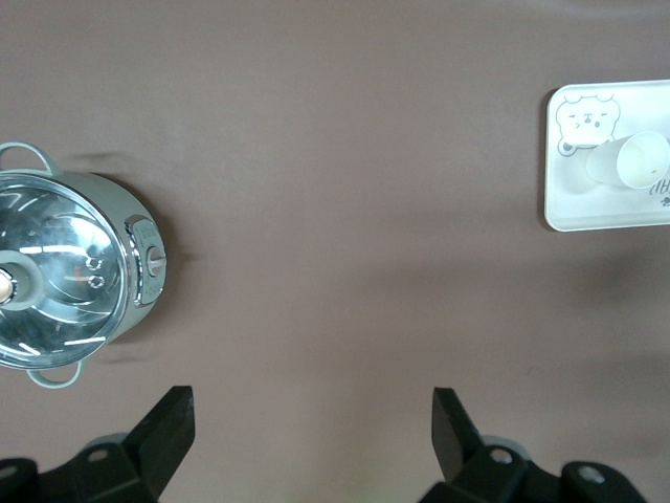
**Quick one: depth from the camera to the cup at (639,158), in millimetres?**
That's 575 millimetres.

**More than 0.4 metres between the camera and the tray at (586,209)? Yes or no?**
yes

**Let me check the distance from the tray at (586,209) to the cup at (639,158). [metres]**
Just about 0.101 metres.

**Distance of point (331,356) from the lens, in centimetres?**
Estimated at 66.9 centimetres.

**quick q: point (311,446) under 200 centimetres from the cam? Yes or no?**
yes

